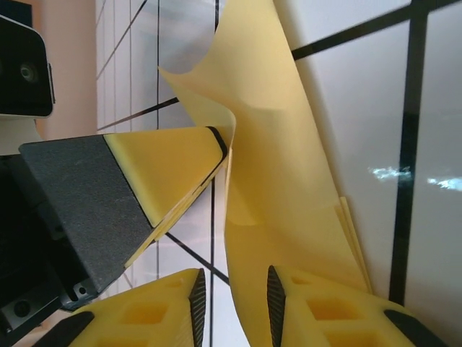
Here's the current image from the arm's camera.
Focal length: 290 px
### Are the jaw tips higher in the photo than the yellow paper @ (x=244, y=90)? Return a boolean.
false

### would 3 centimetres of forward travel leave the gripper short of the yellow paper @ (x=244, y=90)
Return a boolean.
true

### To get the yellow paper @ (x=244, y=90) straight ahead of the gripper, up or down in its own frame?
up

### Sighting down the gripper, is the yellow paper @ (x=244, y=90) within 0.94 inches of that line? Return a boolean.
false

